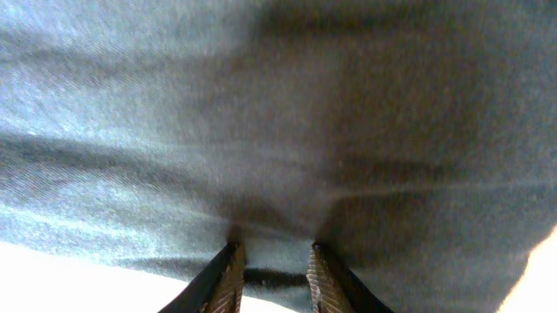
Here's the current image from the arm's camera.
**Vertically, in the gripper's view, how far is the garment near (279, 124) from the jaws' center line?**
4.5cm up

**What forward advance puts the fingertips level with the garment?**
0.6cm

